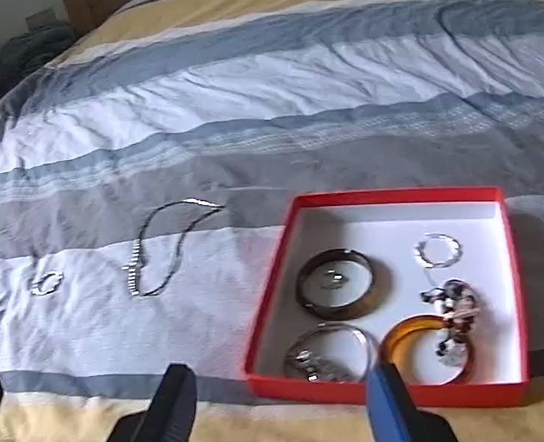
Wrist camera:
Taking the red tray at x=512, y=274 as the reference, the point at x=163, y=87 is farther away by 60.3 cm.
